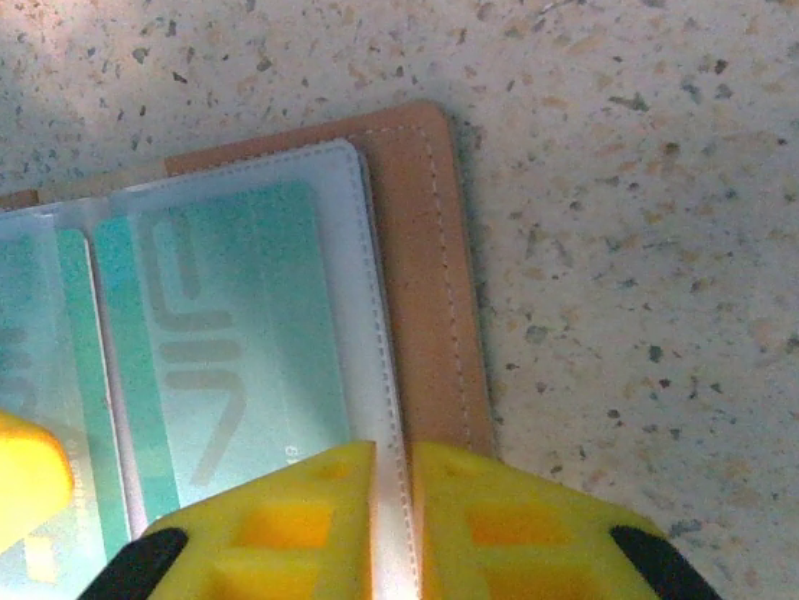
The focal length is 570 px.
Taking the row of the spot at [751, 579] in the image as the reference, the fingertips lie above it.
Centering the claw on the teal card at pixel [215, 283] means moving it 3.3 cm to the left and 2.2 cm up.
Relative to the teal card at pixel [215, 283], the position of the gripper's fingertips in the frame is lower.
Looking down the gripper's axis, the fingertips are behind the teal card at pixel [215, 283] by 2.4 cm.
